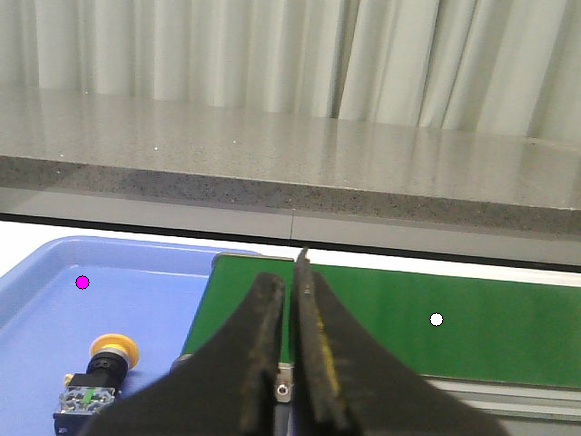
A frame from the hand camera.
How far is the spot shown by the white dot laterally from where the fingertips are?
right: 12.3 centimeters
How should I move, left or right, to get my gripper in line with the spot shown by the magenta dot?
left
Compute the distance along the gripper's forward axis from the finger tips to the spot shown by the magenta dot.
~33.7 centimeters
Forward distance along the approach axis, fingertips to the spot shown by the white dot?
~21.3 centimeters
